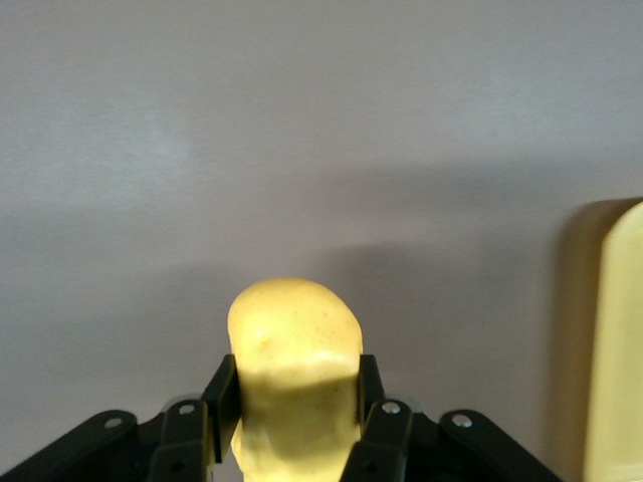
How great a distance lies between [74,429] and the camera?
10.5 cm

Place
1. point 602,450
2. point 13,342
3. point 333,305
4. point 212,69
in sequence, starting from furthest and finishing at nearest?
point 602,450 > point 13,342 > point 212,69 > point 333,305

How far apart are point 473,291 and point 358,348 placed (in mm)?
145

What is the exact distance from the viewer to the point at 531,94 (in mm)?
244

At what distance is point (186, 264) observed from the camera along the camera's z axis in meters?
0.253

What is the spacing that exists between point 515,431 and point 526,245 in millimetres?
140

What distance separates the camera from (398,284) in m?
0.262

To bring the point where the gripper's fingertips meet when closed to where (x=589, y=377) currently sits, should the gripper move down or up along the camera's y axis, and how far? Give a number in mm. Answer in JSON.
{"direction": "down", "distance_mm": 31}

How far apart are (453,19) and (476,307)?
0.609 ft

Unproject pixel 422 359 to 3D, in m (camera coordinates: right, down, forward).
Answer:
(0.069, 0.081, 0.273)

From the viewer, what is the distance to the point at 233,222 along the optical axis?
0.819 ft

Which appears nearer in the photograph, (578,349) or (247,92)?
(247,92)

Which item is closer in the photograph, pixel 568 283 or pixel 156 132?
pixel 156 132

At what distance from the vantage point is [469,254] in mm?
262

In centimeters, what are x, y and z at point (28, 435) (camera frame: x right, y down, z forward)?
(-20.5, 13.1, 26.8)

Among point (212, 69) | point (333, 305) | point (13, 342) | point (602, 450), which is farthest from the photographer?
point (602, 450)

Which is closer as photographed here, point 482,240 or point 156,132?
point 156,132

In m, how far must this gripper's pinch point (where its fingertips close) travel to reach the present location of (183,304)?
0.127

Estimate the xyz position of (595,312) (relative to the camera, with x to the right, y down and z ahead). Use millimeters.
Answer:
(187, 47, 266)

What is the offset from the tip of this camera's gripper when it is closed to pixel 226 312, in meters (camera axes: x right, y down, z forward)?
(-0.055, -0.017, 0.096)

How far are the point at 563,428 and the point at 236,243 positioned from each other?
0.272 metres

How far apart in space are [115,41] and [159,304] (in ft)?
0.533

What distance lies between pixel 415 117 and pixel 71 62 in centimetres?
20.9

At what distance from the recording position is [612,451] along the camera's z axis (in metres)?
0.290

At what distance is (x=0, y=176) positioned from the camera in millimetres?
237

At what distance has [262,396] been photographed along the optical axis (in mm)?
140

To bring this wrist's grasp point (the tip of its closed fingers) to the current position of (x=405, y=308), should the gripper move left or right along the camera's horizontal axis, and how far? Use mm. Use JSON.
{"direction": "right", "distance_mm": 65}
